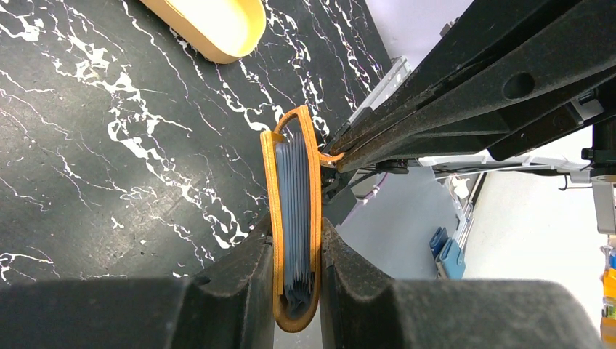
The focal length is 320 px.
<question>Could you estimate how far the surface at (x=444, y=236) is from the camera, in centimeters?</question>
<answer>81.0 cm from the camera.</answer>
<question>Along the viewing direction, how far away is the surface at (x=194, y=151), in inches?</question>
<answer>About 15.4 in from the camera.</answer>
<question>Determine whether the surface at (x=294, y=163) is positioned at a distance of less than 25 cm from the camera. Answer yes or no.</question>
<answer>yes</answer>
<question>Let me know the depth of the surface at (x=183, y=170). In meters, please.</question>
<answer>0.380 m, roughly.</answer>
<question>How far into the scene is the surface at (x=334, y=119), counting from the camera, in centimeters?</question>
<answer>It's about 56.4 cm away.</answer>
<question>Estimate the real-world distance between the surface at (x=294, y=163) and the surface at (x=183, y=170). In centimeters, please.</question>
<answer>Looks like 30.8 cm.</answer>
